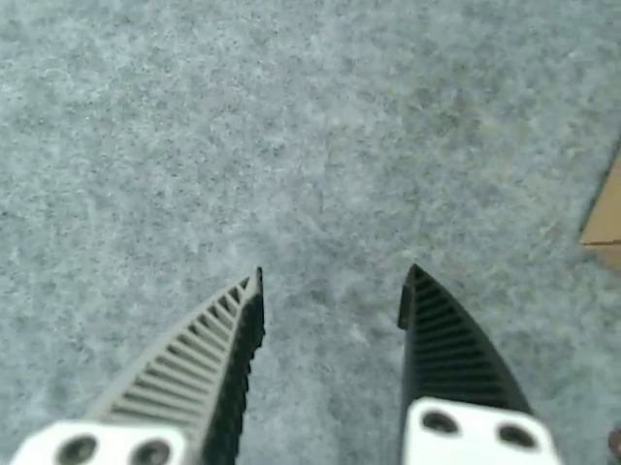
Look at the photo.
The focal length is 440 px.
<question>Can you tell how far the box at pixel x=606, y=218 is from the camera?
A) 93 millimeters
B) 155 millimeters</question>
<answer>B</answer>
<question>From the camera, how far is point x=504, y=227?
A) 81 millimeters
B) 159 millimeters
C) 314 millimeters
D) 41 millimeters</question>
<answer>B</answer>
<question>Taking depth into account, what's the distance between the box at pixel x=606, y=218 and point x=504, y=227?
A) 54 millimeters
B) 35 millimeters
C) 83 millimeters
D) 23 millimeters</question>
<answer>B</answer>
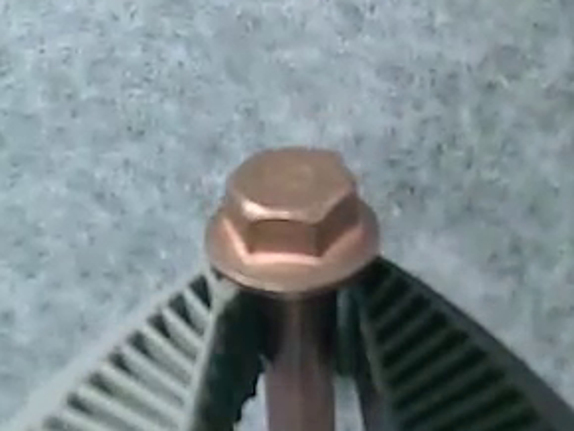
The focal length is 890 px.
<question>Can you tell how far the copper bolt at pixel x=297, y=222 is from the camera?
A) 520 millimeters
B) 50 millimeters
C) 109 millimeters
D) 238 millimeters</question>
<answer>C</answer>
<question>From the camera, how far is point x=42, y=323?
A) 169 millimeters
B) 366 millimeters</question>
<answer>A</answer>
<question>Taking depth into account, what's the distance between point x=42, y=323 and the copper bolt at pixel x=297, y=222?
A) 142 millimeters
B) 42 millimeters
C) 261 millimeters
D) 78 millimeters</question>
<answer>D</answer>
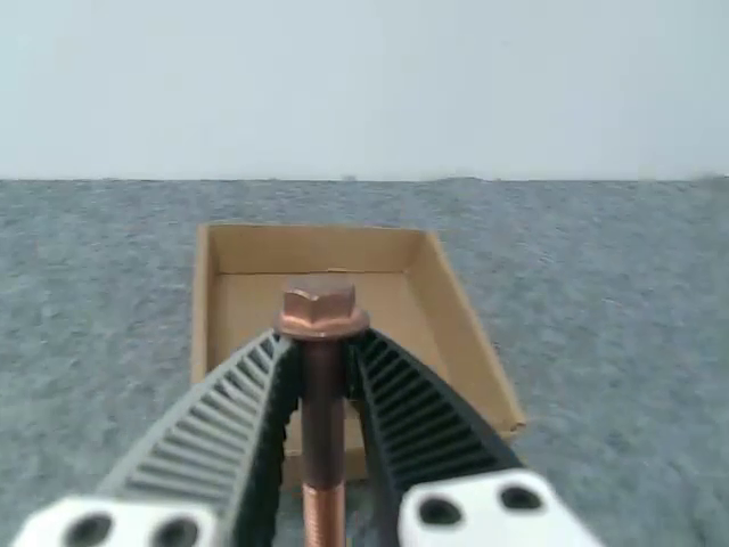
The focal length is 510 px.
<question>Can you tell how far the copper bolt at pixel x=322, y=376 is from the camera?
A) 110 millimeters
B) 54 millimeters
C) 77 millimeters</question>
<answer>A</answer>
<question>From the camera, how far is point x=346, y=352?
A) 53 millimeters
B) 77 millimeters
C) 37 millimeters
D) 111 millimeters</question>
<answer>D</answer>
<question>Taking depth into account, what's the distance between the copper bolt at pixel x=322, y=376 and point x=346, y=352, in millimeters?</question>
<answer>7 millimeters</answer>
